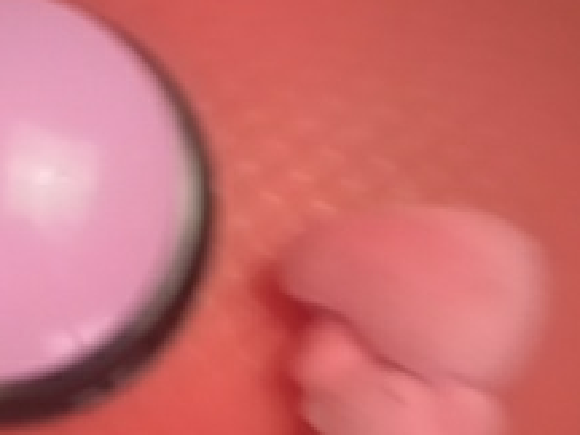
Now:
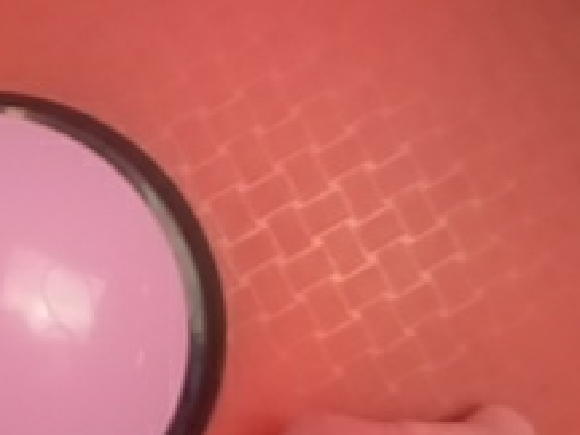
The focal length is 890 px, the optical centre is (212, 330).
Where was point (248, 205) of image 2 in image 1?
[220, 70]
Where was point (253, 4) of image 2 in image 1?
out of view
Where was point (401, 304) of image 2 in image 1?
[370, 139]
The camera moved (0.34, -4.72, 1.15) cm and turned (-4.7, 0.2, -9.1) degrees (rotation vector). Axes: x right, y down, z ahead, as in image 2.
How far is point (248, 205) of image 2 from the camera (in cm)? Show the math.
Same point in image 1: (220, 70)
Lens distortion: small
With the camera's turn undone = (220, 70) rotated by (4.7, -0.2, 9.1) degrees = (265, -7)
Parallax in y = -7 - 205 = -212 px
Pixels from centre = -7 - 330 = -337 px
Depth = (focal length * move down - pixels from centre * move ahead) / parallax = (890 * (-4.72) - (-337) * 1.15) / (-212) = (-4200.8 - (-387.55)) / (-212) = -3813.25 / (-212) = 18.0 cm
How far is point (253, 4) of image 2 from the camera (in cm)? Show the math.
Same point in image 1: out of view, so can't triangulate
Depth: about 17.8 cm
